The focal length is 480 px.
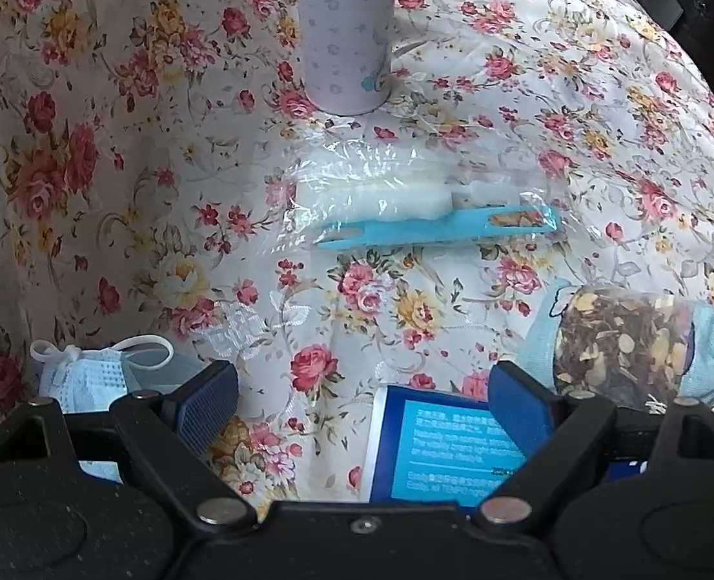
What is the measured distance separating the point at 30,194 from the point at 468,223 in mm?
215

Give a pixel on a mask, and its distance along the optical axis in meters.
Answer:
(90,378), 0.151 meters

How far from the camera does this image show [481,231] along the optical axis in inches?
10.06

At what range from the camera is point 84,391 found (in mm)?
151

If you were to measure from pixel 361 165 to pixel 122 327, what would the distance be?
0.489 feet

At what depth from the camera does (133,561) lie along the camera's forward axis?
50 millimetres

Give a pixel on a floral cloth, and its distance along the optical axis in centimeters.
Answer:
[71, 145], 17.6 centimeters

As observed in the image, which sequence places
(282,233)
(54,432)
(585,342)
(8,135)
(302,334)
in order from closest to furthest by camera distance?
(54,432), (8,135), (585,342), (302,334), (282,233)

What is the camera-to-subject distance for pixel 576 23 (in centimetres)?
36.8

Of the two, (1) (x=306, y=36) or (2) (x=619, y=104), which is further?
(2) (x=619, y=104)

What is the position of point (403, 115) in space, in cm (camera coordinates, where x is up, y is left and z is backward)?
(12.0, -3.2, -31.5)

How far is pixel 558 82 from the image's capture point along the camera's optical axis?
1.084ft

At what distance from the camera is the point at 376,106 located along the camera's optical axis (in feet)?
1.040

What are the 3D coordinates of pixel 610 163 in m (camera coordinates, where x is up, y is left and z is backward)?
(0.087, -0.181, -0.301)

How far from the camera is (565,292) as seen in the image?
0.735 ft

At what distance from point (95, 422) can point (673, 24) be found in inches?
41.59

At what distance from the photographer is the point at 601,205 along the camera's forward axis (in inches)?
10.78

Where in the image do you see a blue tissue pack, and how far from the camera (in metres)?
[426,448], 0.159 metres

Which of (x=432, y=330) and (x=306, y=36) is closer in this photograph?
(x=432, y=330)

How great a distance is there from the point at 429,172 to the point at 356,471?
0.515 ft

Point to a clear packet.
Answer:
[426,217]
